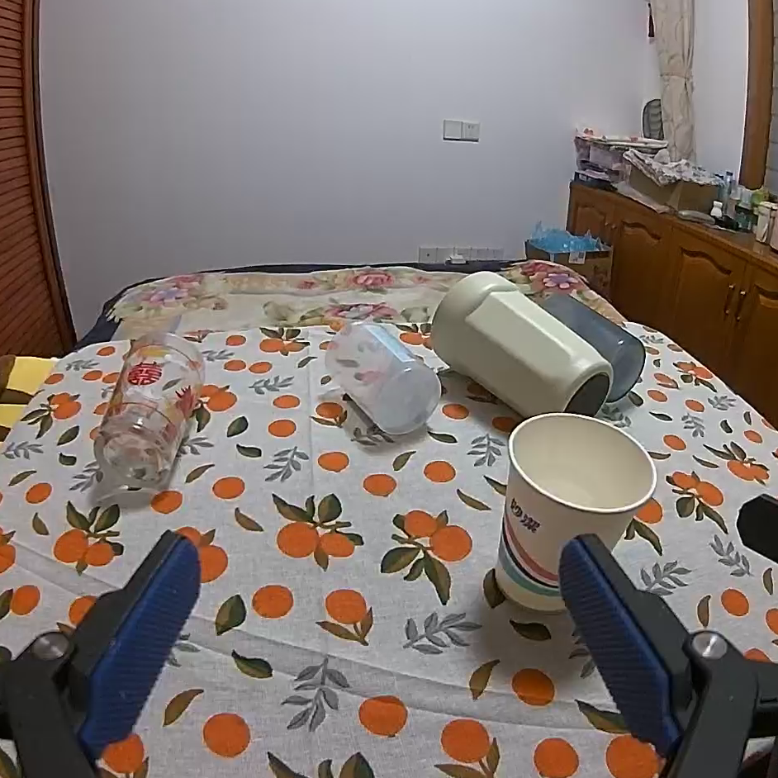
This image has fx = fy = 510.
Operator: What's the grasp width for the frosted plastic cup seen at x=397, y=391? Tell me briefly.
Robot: Approximately 5.3 centimetres.
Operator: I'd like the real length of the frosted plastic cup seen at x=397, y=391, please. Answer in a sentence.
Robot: I'd say 9.5 centimetres.
